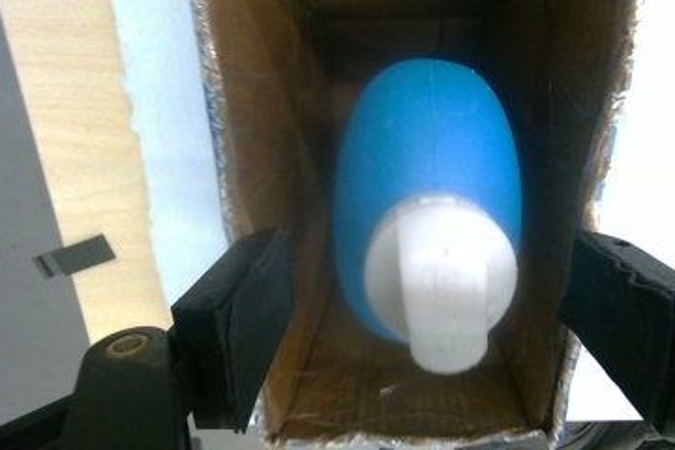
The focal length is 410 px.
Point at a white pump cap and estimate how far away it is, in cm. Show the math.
Location: (441, 282)
Opposite edges: (390, 330), (496, 224)
Span in pixels = sqrt((496 - 390)^2 + (330 - 224)^2) = 150 px
Real span ≈ 3.1 cm
Depth = focal length * real span / span in pixels = 410 * 3.1 / 150 = 8.5 cm
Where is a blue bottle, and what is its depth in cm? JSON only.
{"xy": [430, 160], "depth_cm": 10.0}
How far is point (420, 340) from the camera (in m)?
0.080
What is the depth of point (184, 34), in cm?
24.9
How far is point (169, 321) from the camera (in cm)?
31.8
